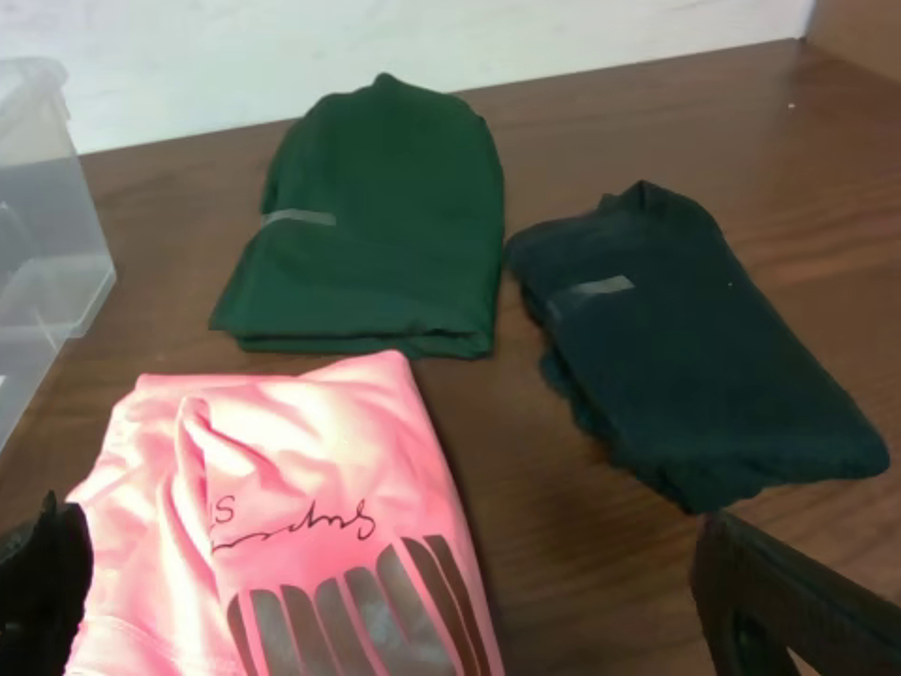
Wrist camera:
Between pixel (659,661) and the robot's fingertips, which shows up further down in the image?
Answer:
In the image, pixel (659,661) appears further down.
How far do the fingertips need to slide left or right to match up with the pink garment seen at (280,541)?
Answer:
Probably 1.5 inches to the left.
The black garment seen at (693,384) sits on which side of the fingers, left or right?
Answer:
Looks like right.
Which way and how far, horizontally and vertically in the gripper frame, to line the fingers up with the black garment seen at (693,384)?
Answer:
Move 4.7 inches to the right and 1.9 inches down.
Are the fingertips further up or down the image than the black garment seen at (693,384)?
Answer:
In the image, the fingertips appear further down.
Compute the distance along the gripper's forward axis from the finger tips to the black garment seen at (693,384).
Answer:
I'd say 5.6 inches.
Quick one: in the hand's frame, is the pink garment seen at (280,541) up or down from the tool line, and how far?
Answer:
In the tool frame, the vertical correction needed to align with the pink garment seen at (280,541) is 3.1 inches down.
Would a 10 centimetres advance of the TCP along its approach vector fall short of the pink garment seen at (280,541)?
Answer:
No.
